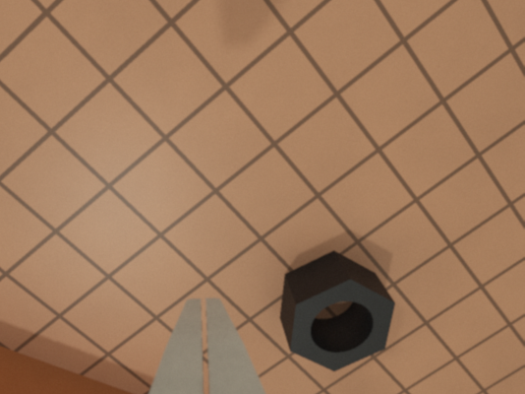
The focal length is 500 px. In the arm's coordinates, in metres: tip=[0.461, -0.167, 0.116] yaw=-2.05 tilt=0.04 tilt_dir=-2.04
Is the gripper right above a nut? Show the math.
Nut: at (344, 328)
Spot straight below the gripper: (190, 168)
Gap right in the image ≈ 0.062 m
Gap up in the image ≈ -0.071 m
Image right, in the arm's axes = (cos(yaw), sin(yaw)) = (cos(-2.05), sin(-2.05)) = (-0.461, -0.887)
Image up, in the arm's axes = (-sin(yaw), cos(yaw)) = (0.887, -0.461)
Move = gap right · image right + gap up · image up = 0.062 · (-0.461, -0.887) + (-0.071) · (0.887, -0.461) = (-0.092, -0.022) m
Goal = tip + move = (0.461, -0.167) + (-0.092, -0.022) = (0.369, -0.189) m
Length of the move = √((-0.092)² + (-0.022)²) = 0.095 m
Lined up (within 0.02 m)? 0.095 ≥ 0.02, so no
